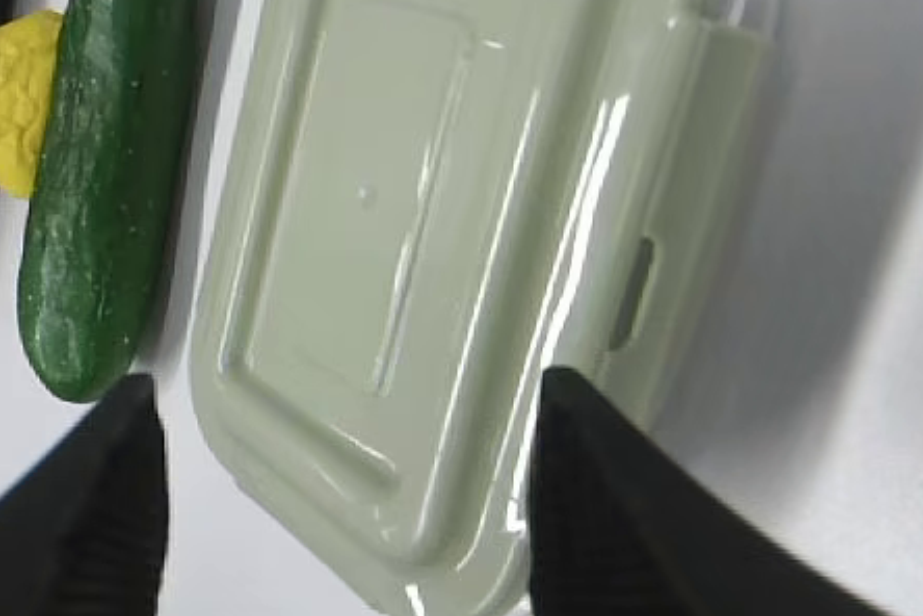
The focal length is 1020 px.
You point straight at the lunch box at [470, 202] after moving twenty-two millimetres right and eight millimetres up.
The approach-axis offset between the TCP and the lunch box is fifty-two millimetres.
